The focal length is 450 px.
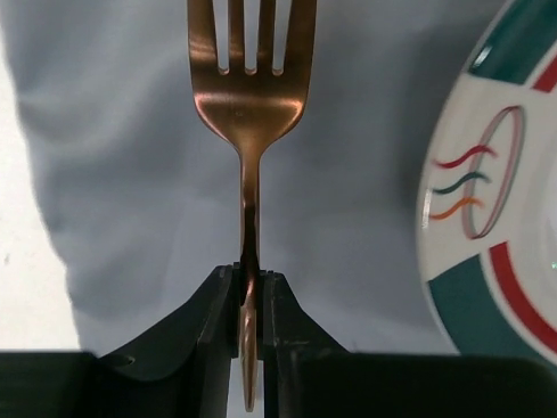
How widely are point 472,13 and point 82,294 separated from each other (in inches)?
7.32

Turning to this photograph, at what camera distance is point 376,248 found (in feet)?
0.524

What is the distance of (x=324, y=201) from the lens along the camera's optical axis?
155 mm

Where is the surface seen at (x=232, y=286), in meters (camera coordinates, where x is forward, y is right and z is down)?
(0.135, -0.014, 0.024)

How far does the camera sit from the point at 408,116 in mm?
133

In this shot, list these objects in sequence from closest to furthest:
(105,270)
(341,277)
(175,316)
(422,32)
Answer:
(175,316) < (422,32) < (341,277) < (105,270)

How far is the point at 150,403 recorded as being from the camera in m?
0.047

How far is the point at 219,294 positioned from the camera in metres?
0.117

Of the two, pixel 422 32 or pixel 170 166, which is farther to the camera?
pixel 170 166

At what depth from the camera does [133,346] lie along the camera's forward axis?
82 millimetres

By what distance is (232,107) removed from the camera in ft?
0.402

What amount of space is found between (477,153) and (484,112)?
0.040 ft

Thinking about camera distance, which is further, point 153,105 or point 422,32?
point 153,105

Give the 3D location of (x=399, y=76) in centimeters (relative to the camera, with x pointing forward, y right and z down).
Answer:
(12.8, 3.4, -3.7)

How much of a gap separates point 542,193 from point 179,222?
124 mm

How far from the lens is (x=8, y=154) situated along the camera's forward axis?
18.7cm

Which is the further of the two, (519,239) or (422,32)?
(519,239)

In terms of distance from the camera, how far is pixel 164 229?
0.178 metres

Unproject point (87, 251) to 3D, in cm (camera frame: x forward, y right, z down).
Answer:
(19.5, -8.5, 1.9)

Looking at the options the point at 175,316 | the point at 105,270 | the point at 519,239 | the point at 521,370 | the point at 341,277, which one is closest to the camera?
the point at 521,370

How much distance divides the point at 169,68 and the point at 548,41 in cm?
10.4

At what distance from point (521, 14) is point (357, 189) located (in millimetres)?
66
